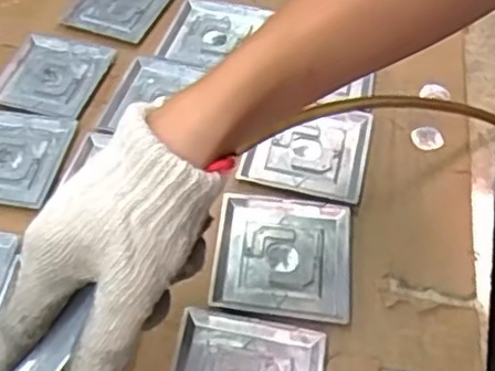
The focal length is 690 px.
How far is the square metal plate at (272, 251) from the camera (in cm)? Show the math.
Endpoints: (213, 261), (350, 260)
Actual size ≈ 9.4 cm
Apparent size = sqrt((350 - 213)^2 + (261 - 260)^2) = 137 px
Depth = focal length * actual size / apparent size = 690 * 9.4 / 137 = 47.3 cm
